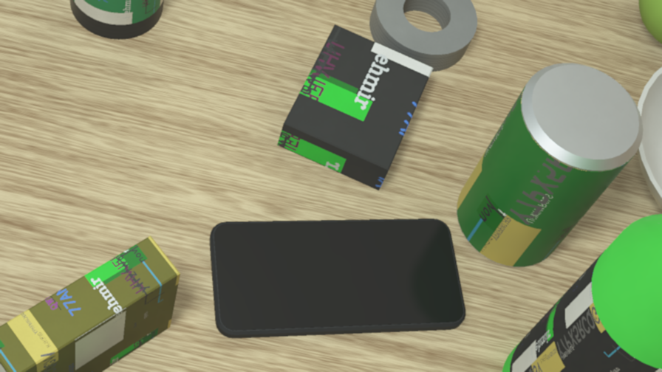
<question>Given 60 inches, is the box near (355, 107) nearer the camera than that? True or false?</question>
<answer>true</answer>
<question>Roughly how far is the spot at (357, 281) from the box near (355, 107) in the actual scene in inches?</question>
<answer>Approximately 4.2 inches.</answer>
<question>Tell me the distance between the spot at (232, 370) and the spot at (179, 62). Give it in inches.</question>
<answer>That's roughly 7.9 inches.</answer>
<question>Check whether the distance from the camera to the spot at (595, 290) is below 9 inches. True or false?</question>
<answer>false</answer>
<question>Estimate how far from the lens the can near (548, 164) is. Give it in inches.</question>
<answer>Approximately 21.9 inches.</answer>
